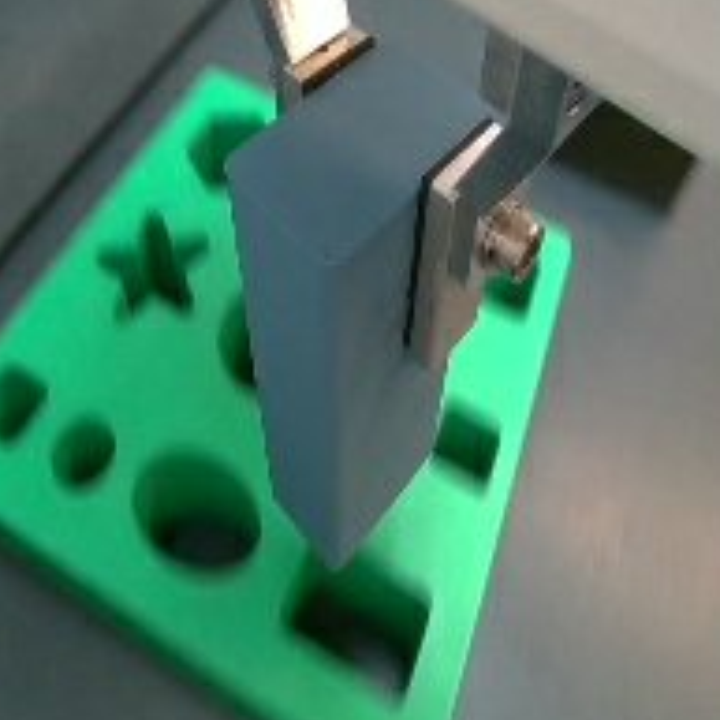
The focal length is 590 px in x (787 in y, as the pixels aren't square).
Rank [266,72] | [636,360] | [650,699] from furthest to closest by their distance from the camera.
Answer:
[266,72] → [636,360] → [650,699]

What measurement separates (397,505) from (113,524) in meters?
0.114

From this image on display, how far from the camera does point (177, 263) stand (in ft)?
0.997

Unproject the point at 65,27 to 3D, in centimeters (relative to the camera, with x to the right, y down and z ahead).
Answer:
(-19.1, -16.2, 37.7)

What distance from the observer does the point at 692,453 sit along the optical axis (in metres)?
0.324

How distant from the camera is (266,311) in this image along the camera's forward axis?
13.1 centimetres

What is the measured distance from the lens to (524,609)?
27.5 centimetres

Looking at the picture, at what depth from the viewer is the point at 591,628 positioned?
27.4 centimetres

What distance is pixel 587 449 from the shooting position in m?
0.319

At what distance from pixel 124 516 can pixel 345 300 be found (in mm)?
157

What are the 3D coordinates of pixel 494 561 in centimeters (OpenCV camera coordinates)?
(6.6, 7.4, 28.5)

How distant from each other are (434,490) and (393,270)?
0.138 m

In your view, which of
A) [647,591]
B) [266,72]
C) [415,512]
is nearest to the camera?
[415,512]

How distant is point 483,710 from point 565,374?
154mm

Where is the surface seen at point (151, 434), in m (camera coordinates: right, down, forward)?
(-0.089, 0.024, 0.245)

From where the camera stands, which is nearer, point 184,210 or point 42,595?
point 42,595

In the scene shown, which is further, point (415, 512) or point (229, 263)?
point (229, 263)

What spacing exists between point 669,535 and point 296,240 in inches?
10.62

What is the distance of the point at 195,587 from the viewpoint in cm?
21.8

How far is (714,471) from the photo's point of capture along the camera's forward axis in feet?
1.048

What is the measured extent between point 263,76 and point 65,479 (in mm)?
283

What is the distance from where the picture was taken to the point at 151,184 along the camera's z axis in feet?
1.021

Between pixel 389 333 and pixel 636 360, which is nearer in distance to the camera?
pixel 389 333
